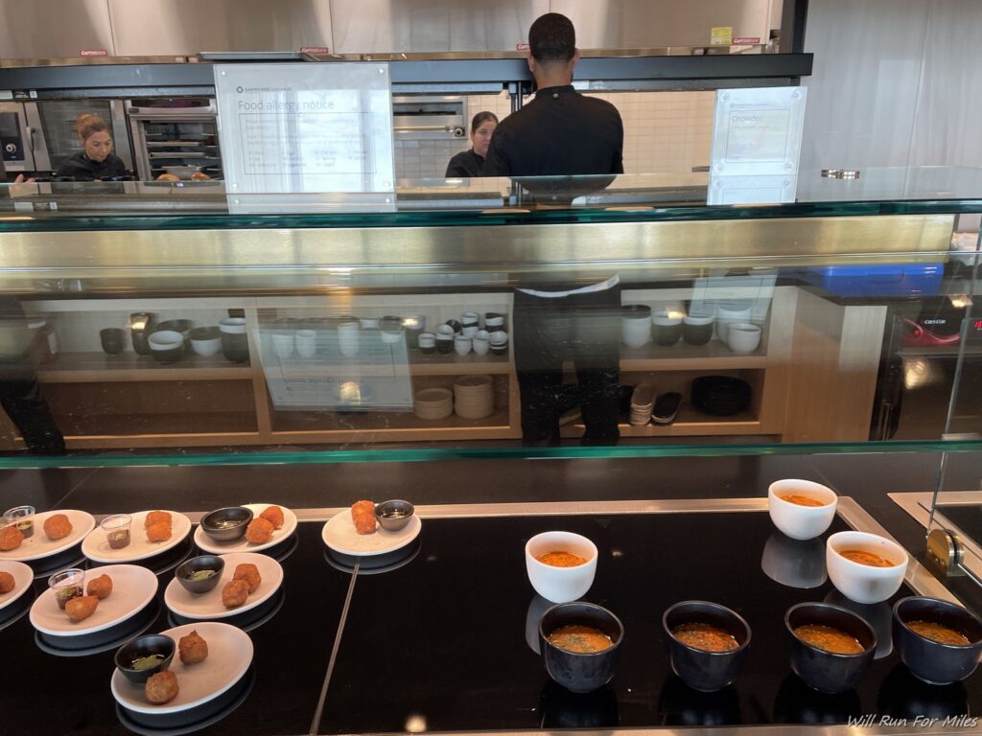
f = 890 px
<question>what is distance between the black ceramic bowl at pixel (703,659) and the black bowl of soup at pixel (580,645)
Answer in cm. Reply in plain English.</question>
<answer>12.8 centimetres</answer>
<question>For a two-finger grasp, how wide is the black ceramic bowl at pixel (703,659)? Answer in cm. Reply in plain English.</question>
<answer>Roughly 9.6 centimetres.</answer>
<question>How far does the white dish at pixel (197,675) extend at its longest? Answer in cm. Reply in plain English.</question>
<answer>Around 15.2 centimetres long.</answer>
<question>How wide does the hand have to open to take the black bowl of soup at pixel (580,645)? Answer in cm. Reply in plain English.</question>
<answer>About 9.5 centimetres, judging by the image.</answer>
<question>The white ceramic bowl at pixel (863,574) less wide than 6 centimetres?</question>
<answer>No.</answer>
